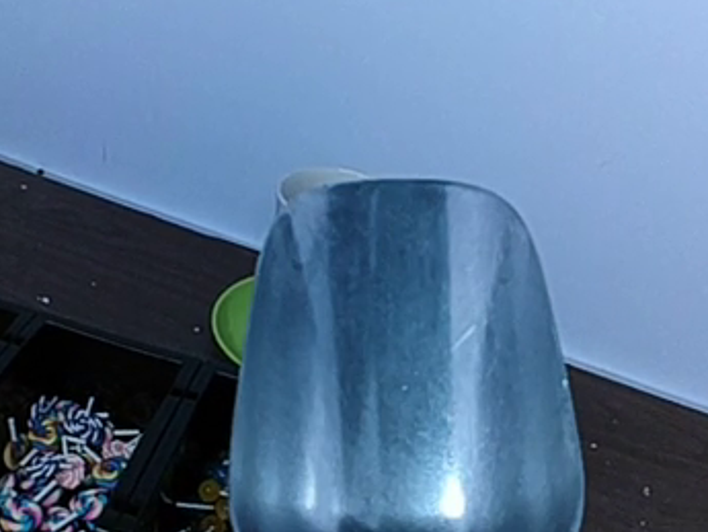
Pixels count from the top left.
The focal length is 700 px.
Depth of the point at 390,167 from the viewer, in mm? 624 mm, roughly.
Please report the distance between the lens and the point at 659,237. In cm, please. The camera is 56.3 cm from the point at 659,237.
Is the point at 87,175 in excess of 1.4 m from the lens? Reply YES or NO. NO
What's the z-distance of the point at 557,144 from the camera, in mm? Depth: 561 mm.
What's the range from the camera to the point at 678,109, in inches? Approximately 20.1 in.
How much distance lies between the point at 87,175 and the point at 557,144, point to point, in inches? I get 20.3 in.
